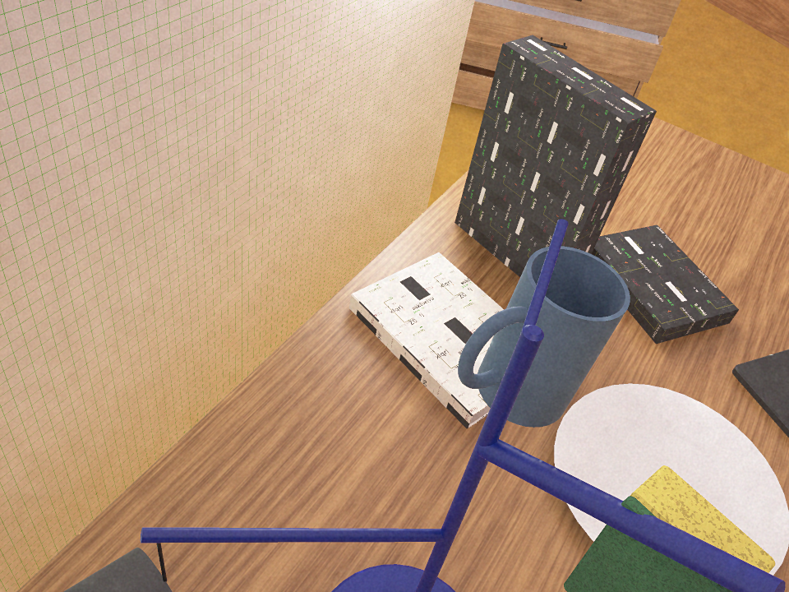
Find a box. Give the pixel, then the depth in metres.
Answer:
(664, 284), 0.979 metres

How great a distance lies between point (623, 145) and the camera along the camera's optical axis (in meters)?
0.796

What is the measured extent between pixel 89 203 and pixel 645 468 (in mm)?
667

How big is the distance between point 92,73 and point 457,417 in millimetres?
512

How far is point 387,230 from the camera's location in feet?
5.363

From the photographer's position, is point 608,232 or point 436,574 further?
point 608,232

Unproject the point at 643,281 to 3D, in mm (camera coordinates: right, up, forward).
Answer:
(332, 19, 977)

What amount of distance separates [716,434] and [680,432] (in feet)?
0.128

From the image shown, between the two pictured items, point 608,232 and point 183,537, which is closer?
point 183,537

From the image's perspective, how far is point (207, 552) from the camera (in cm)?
66.6

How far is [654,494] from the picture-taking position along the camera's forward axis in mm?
335

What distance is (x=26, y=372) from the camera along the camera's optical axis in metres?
0.841

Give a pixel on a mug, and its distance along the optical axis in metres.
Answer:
[561, 329], 0.433 metres

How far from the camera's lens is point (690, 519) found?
329mm

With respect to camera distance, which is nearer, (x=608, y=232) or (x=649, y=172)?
(x=608, y=232)

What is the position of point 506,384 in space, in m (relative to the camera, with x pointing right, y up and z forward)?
(0.054, -0.043, 0.355)

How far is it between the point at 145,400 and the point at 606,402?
666 millimetres

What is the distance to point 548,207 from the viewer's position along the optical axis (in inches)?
35.44

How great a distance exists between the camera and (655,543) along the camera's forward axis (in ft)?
1.043
